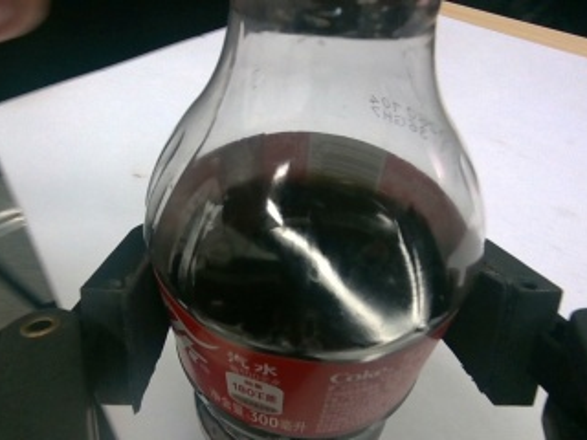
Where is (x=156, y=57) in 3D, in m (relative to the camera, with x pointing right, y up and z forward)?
(-0.154, 0.182, 0.435)

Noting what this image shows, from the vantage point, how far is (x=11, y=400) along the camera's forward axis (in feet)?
0.150

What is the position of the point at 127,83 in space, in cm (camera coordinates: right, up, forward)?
(-17.1, 14.1, 39.7)

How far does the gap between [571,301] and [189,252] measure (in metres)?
0.227

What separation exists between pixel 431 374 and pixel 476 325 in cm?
12.5

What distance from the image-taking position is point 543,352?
72 mm

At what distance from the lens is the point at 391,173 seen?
0.059m

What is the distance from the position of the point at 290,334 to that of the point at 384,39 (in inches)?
1.61

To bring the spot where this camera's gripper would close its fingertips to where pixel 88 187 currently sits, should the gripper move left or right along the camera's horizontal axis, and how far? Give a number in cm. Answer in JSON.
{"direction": "left", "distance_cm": 15.5}

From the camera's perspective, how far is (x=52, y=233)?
260 millimetres

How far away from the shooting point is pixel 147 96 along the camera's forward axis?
378 mm

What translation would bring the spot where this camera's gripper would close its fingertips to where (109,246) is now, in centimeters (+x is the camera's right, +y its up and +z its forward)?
(-12.0, -1.1, 13.7)

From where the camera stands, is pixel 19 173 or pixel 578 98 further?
pixel 578 98

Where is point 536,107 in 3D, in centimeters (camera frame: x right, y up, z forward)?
(20.0, 9.4, 34.6)

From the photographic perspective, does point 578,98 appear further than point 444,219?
Yes

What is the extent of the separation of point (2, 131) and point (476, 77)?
1.451 ft

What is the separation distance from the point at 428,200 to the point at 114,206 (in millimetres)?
260

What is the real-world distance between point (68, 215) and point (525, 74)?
0.410 meters

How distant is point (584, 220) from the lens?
0.256 meters

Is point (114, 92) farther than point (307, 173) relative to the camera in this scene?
Yes

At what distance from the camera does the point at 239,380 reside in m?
0.062

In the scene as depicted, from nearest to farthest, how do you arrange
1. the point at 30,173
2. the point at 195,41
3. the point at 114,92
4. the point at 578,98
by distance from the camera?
the point at 30,173 → the point at 578,98 → the point at 114,92 → the point at 195,41

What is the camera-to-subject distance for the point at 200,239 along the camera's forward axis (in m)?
0.059

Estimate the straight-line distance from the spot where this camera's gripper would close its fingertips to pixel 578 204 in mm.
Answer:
237

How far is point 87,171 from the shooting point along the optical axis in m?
0.303

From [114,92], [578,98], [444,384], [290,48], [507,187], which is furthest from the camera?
[114,92]

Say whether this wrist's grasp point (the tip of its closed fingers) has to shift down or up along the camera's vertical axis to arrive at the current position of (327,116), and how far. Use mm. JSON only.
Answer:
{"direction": "up", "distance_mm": 21}
